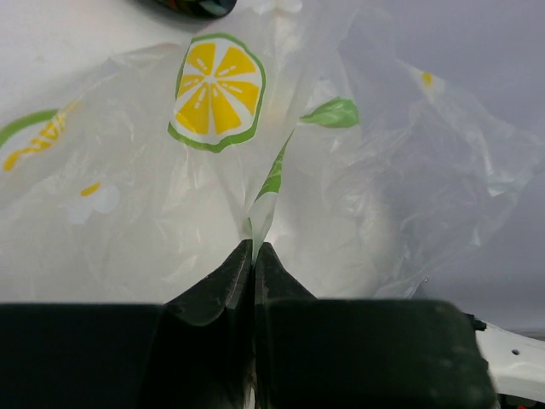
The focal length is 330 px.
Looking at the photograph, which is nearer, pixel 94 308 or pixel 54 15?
pixel 94 308

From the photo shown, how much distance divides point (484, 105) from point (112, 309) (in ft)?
2.022

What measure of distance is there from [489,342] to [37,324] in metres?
0.428

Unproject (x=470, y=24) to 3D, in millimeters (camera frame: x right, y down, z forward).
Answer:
(288, -265, 470)

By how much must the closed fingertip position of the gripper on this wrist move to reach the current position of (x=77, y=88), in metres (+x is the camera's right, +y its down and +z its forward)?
(-0.162, -0.124, 0.139)

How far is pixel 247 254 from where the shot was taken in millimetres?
123

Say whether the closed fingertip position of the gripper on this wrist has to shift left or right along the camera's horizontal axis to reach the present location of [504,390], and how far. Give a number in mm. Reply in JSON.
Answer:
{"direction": "right", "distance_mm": 246}

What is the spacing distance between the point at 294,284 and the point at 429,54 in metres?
0.550

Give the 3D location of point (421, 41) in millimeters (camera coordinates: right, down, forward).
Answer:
(236, -260, 508)

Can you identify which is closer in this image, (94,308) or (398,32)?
(94,308)

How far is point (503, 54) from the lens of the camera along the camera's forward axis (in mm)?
469

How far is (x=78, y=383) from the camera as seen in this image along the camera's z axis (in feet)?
0.098

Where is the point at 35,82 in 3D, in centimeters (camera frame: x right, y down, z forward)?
(-18.9, -10.4, 26.7)

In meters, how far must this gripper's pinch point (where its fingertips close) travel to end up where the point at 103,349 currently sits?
0.118

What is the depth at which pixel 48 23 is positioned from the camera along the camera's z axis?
29.0 centimetres

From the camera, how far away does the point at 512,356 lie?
0.336 meters

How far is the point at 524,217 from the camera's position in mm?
548

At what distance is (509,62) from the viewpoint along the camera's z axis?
47.0cm

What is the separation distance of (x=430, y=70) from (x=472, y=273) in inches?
15.47

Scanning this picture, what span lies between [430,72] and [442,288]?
0.433 metres

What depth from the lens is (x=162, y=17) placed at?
1.254 ft

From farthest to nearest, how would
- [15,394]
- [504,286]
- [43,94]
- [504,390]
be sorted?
[504,286], [504,390], [43,94], [15,394]

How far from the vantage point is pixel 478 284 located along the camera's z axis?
0.651 meters

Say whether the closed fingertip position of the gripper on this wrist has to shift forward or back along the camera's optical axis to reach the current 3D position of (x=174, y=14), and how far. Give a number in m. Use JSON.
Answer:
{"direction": "forward", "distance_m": 0.248}

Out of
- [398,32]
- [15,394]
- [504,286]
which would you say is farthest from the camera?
[504,286]

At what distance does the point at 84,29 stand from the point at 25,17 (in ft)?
0.153

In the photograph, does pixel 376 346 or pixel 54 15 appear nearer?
pixel 376 346
